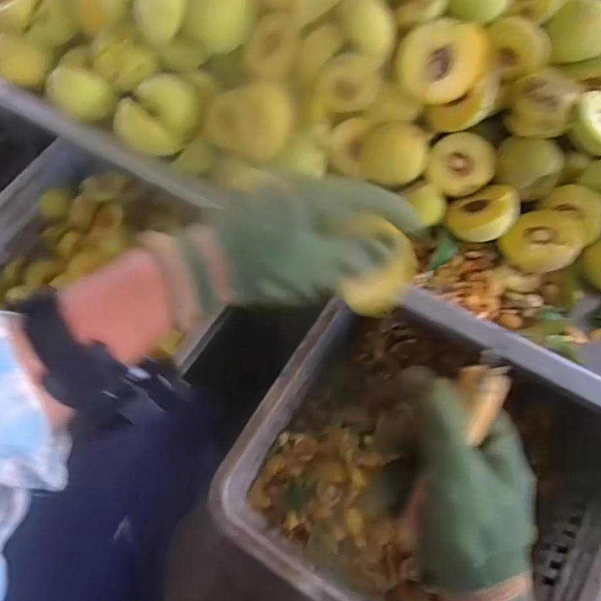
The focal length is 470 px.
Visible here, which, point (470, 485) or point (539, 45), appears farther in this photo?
point (539, 45)

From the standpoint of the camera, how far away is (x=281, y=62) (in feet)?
1.358

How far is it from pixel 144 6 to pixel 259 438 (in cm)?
42.7

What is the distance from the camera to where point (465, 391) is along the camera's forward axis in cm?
27.6

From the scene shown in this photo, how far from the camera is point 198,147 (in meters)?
0.429

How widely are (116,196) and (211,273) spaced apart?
1.545 feet

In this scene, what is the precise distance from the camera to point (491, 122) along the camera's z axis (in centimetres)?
42.3

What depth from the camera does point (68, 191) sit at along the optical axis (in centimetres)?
66.9

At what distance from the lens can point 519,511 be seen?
0.258 metres

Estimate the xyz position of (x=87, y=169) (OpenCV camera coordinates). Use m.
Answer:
(-0.300, -0.185, 0.659)

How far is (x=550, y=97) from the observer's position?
38.4 cm

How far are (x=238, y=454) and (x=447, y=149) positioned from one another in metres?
0.366

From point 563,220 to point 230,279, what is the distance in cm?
30.2

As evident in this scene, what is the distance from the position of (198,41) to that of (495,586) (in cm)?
44.4

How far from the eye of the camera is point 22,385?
228mm

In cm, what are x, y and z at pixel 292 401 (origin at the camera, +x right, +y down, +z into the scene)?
(-0.9, 12.2, 56.7)

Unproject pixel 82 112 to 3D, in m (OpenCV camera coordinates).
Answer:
(-0.203, -0.176, 0.438)

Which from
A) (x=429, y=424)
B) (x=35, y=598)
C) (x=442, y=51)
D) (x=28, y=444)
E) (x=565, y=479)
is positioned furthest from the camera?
(x=565, y=479)

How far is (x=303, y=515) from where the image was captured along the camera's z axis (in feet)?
1.822

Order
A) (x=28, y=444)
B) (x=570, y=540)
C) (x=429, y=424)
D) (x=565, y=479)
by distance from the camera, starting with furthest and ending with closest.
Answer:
(x=565, y=479)
(x=570, y=540)
(x=429, y=424)
(x=28, y=444)

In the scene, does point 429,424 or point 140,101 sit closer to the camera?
point 429,424

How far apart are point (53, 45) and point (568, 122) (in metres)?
0.481

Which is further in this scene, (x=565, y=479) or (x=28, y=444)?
(x=565, y=479)
